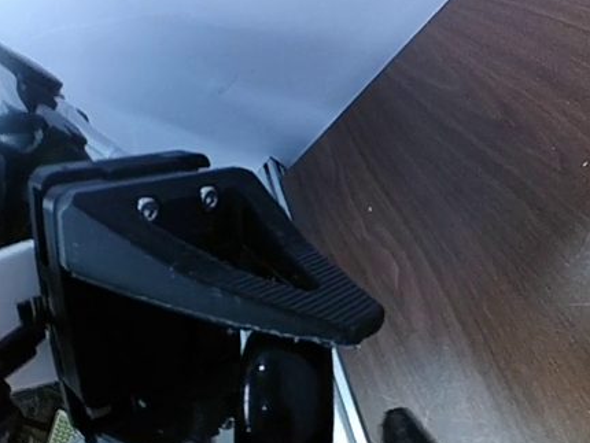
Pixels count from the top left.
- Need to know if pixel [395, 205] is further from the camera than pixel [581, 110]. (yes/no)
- Yes.
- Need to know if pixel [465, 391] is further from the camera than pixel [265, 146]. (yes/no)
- No.
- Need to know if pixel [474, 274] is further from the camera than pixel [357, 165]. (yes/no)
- No.
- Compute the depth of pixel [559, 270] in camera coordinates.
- 0.316m.
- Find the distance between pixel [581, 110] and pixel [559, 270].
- 0.152m.
